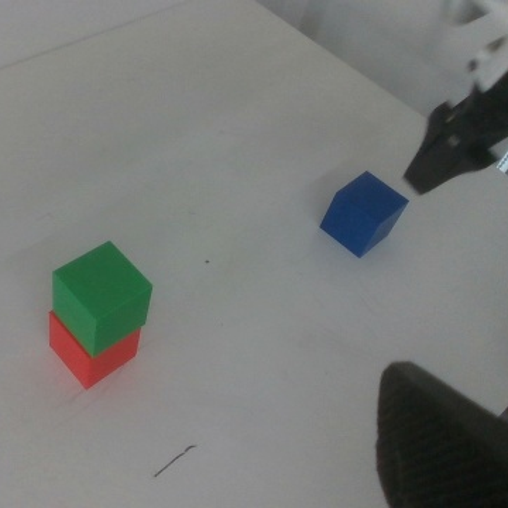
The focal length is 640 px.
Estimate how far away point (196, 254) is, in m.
0.595
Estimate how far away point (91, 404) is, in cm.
49.3
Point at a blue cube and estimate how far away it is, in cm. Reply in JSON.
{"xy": [367, 206], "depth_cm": 57.8}
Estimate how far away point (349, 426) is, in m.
0.500
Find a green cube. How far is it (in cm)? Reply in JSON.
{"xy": [100, 287], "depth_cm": 43.9}
